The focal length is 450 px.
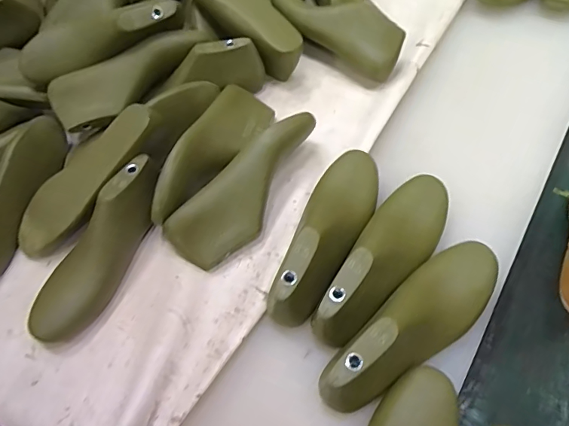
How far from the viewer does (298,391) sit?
1.655ft

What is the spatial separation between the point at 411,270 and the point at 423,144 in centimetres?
21.5

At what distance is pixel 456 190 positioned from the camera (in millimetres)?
610

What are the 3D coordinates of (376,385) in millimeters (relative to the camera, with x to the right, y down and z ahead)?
(95, 178, 461)

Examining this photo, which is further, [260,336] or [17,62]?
[17,62]

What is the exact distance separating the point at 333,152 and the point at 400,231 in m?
0.17

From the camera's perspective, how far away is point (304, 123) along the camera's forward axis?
61.5 cm

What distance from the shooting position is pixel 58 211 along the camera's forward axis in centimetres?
57.8

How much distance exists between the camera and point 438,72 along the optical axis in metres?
0.72

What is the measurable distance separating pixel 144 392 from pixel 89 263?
0.571ft

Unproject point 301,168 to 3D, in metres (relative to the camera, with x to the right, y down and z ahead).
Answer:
(0.026, -0.064, 0.652)

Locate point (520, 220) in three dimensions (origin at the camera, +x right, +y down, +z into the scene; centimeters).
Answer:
(30.9, 1.0, 57.7)

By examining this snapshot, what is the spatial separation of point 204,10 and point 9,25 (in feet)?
0.99

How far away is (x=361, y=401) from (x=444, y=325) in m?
0.12

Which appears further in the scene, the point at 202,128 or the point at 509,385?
the point at 202,128

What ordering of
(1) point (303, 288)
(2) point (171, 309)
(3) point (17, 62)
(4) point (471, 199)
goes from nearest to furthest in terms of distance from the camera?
(1) point (303, 288)
(2) point (171, 309)
(4) point (471, 199)
(3) point (17, 62)

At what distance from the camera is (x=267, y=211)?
0.63 metres

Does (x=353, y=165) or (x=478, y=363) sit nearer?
(x=478, y=363)

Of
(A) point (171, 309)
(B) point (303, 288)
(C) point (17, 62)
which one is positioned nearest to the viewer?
(B) point (303, 288)

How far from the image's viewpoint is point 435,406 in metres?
0.44

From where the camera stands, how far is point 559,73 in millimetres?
710

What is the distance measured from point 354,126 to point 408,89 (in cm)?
11.1

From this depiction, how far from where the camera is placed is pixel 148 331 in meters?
0.54
